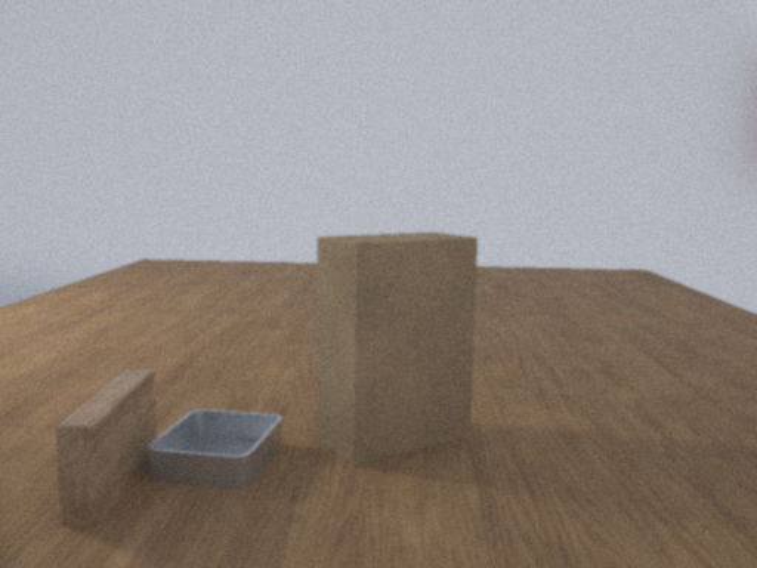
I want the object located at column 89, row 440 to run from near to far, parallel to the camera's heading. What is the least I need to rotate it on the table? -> 1 degree
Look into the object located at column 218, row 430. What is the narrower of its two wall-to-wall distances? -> 2.5 inches
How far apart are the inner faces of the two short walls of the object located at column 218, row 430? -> 3.0 inches
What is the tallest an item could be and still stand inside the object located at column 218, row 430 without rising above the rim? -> 0.7 inches
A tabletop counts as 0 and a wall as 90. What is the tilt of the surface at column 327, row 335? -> 90 degrees
